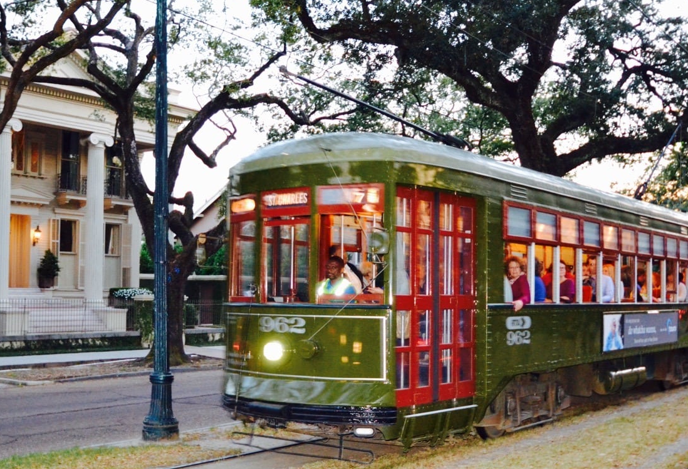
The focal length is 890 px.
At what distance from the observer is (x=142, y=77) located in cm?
1993

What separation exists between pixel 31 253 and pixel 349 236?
25.7m

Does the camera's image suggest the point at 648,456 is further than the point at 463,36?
No

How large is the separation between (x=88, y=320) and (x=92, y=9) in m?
12.1

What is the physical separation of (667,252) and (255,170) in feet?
28.0

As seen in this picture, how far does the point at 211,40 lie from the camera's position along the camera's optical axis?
19.9 m

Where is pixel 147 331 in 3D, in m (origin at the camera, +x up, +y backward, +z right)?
(-2.98, -27.04, -6.02)

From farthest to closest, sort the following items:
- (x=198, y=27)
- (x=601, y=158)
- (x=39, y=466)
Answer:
(x=601, y=158)
(x=198, y=27)
(x=39, y=466)

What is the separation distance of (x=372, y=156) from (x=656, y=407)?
7.91 metres

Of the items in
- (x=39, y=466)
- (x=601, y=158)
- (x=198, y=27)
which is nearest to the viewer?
(x=39, y=466)

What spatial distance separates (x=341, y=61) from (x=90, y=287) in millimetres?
14000

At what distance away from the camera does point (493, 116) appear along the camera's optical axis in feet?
95.9

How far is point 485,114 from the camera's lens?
27885 millimetres

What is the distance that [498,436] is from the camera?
10868 millimetres

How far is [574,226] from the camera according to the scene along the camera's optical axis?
11.9m

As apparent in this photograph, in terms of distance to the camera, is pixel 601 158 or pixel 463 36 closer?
pixel 463 36

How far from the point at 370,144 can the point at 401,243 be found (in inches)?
42.1

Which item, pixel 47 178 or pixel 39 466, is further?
pixel 47 178

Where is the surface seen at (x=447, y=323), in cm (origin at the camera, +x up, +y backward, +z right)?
(-95, -948, 111)

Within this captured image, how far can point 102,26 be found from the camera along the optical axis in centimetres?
1683

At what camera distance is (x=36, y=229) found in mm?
32235

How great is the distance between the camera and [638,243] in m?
14.0

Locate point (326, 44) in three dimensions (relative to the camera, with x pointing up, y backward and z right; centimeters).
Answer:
(470, -2184, -44)
